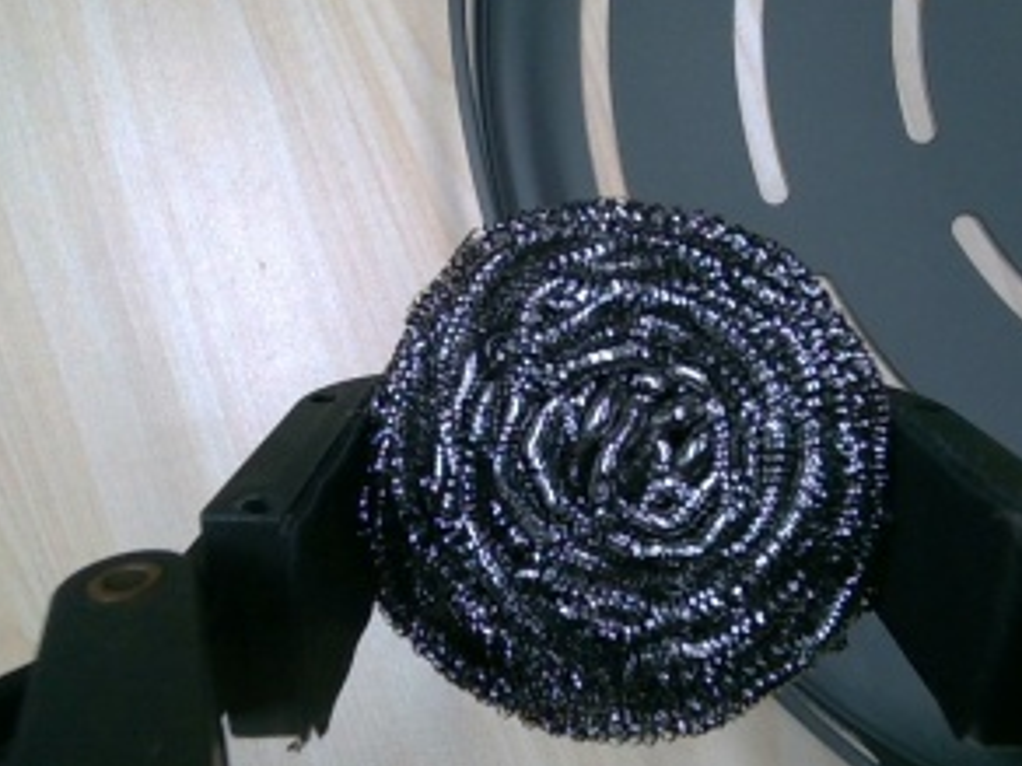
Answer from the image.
> Determine whether the coiled scourer is wider than 4 cm.
Yes
> Straight-line distance, the coiled scourer at column 624, row 508 to the dark quarter-round slotted tray at column 1020, row 120 in centimetres? Round it. Digits only.
18
